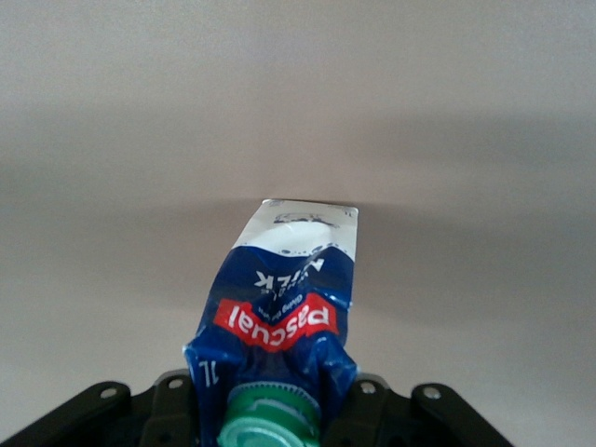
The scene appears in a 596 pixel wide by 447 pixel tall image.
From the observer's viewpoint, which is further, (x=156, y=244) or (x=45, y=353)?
(x=45, y=353)

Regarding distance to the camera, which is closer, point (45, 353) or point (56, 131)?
point (56, 131)

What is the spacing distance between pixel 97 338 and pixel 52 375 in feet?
0.290

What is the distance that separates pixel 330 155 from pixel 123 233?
0.616 feet

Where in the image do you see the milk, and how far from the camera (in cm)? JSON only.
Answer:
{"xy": [290, 289], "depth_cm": 13.0}

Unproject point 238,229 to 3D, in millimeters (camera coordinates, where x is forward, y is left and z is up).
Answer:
(296, 50, -4)

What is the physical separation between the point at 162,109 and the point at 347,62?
0.136m

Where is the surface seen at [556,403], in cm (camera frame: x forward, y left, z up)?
(34.3, -24.6, -17.2)

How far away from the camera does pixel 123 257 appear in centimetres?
31.8

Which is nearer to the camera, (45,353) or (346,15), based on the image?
(346,15)

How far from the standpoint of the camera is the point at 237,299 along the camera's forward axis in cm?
12.3

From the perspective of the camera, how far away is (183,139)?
269 mm

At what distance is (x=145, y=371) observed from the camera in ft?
1.234

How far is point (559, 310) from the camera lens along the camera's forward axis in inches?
11.85

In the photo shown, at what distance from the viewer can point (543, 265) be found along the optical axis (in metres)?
0.285

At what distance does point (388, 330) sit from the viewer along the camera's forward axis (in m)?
0.325

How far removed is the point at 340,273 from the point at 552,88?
206mm

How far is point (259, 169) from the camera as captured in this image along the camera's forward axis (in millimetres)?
274
